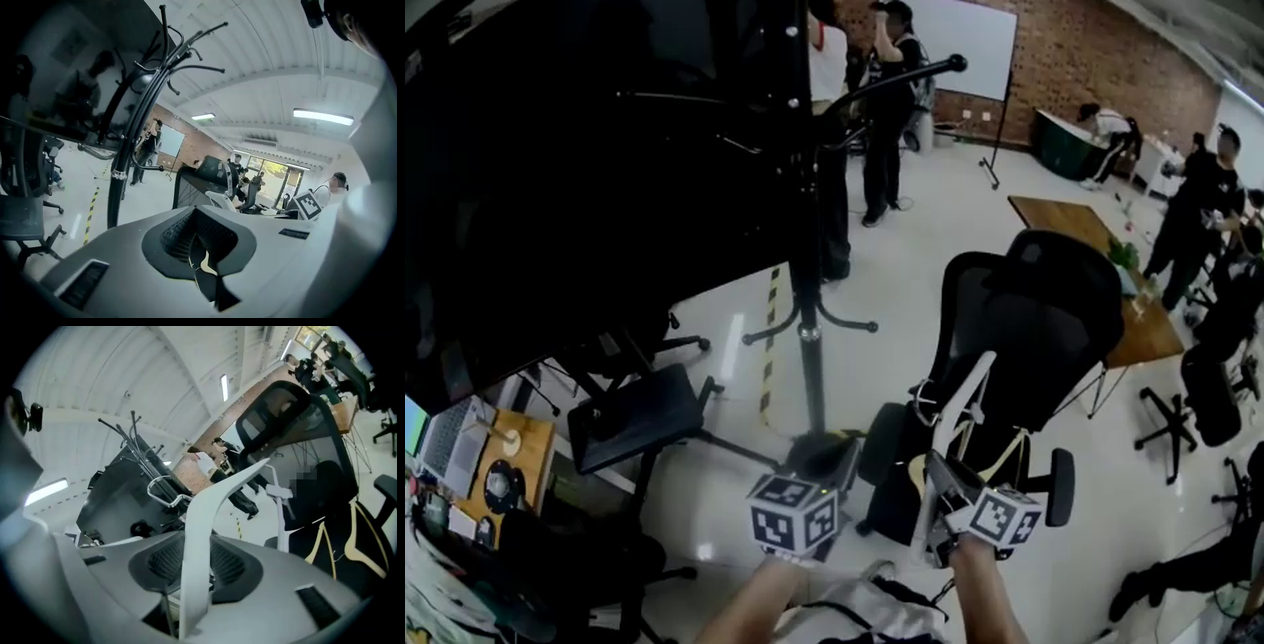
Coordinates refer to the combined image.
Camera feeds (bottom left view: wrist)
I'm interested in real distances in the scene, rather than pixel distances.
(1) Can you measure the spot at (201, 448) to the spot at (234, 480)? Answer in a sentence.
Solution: They're about 3930 mm apart.
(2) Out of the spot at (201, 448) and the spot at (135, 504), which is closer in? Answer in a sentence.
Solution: That would be the spot at (135, 504).
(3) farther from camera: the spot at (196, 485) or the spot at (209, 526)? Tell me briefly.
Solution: Farther: the spot at (196, 485)
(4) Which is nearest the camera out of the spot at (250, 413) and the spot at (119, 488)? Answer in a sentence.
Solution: The nearer one is the spot at (250, 413).
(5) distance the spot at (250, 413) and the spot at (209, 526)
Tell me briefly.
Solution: ~477 mm
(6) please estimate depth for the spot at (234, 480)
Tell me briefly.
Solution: Maybe 138 mm.
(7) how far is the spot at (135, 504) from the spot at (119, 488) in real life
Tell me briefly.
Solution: About 189 mm.
